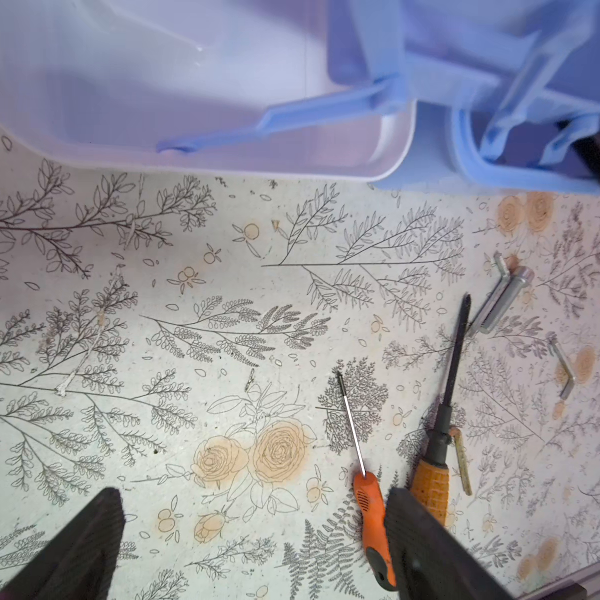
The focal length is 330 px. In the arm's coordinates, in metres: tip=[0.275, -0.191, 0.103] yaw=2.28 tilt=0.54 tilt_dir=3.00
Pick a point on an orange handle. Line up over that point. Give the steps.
Orange handle: pixel (431, 478)
Where the gripper would land: (179, 394)
Gap right in the picture ≈ 0.181 m
Gap up in the picture ≈ -0.082 m
Picture right, in the arm's axes = (cos(yaw), sin(yaw)) = (cos(2.28), sin(2.28)) = (-0.651, 0.759)
Picture up, in the arm's axes = (-sin(yaw), cos(yaw)) = (-0.759, -0.651)
Move = gap right × picture right + gap up × picture up = 0.181 × (-0.651, 0.759) + (-0.082) × (-0.759, -0.651) = (-0.056, 0.191) m
Goal = tip + move = (0.275, -0.191) + (-0.056, 0.191) = (0.219, 0.000) m
Distance to move = √((-0.056)² + 0.191²) = 0.199 m
Already lined up (within 0.02 m)? 0.199 ≥ 0.02, so no
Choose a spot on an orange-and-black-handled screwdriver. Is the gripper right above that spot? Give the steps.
Orange-and-black-handled screwdriver: pixel (368, 494)
Where the gripper would land: (179, 394)
Gap right in the picture ≈ 0.123 m
Gap up in the picture ≈ -0.079 m
Picture right, in the arm's axes = (cos(yaw), sin(yaw)) = (cos(2.28), sin(2.28)) = (-0.651, 0.759)
Picture up, in the arm's axes = (-sin(yaw), cos(yaw)) = (-0.759, -0.651)
Move = gap right × picture right + gap up × picture up = 0.123 × (-0.651, 0.759) + (-0.079) × (-0.759, -0.651) = (-0.020, 0.145) m
Goal = tip + move = (0.275, -0.191) + (-0.020, 0.145) = (0.255, -0.046) m
Distance to move = √((-0.020)² + 0.145²) = 0.146 m
Lined up (within 0.02 m)? 0.146 ≥ 0.02, so no
